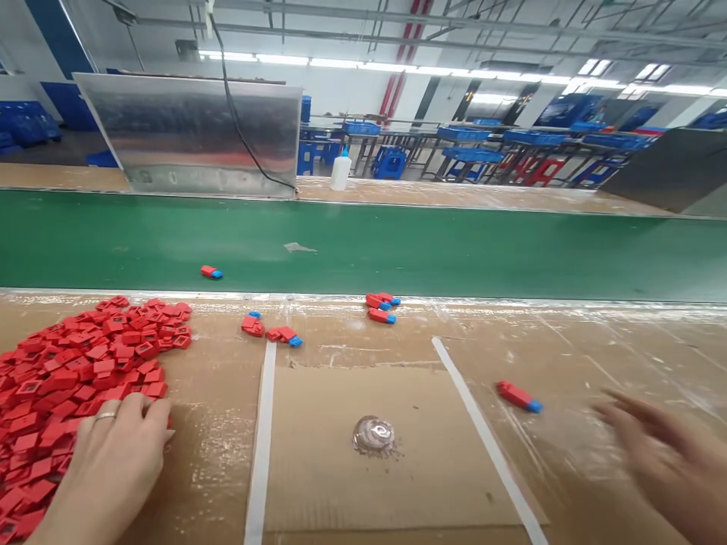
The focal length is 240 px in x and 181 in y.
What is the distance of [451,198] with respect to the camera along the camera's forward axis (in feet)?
3.96

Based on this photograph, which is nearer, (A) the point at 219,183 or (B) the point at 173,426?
(B) the point at 173,426

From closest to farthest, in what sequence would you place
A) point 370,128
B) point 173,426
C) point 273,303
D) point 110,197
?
point 173,426 → point 273,303 → point 110,197 → point 370,128

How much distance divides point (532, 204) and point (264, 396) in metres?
1.48

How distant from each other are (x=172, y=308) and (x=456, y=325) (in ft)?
1.65

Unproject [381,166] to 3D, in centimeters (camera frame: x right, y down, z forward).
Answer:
(20.3, -204.1, 379.8)

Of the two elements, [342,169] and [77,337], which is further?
[342,169]

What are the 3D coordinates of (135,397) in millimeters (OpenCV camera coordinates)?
(-237, 177, 196)

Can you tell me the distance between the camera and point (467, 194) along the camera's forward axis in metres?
1.31

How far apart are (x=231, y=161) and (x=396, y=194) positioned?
2.213ft

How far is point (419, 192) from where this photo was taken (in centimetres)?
119.6

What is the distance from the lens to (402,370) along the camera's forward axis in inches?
14.97

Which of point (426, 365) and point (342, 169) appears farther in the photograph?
point (342, 169)

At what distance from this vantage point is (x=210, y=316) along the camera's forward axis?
1.189 ft

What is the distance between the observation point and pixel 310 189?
998mm

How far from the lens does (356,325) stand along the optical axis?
1.411ft

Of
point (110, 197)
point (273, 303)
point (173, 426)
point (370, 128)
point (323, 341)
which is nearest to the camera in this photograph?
point (173, 426)

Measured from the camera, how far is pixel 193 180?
74.0 cm

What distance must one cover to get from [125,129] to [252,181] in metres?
0.41

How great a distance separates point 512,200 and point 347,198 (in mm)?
810

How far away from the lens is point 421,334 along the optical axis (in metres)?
0.46

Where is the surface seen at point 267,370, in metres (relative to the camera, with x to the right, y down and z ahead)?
(-0.134, 0.184, 0.315)

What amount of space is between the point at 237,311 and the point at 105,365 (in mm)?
199
